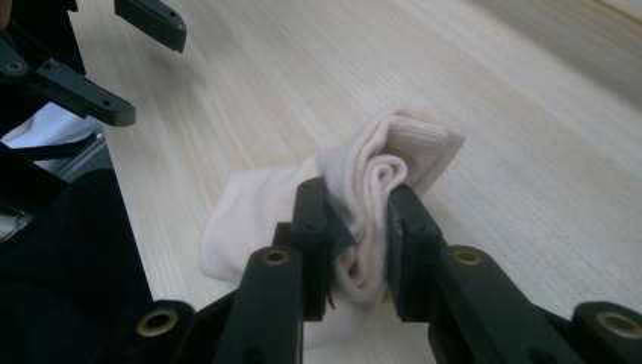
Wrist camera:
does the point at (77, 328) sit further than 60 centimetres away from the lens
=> no
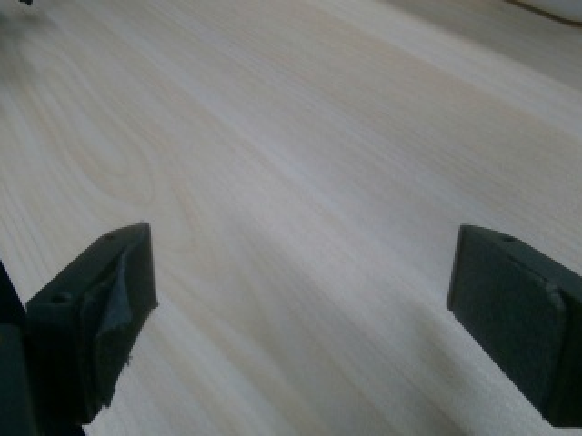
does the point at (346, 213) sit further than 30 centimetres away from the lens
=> no
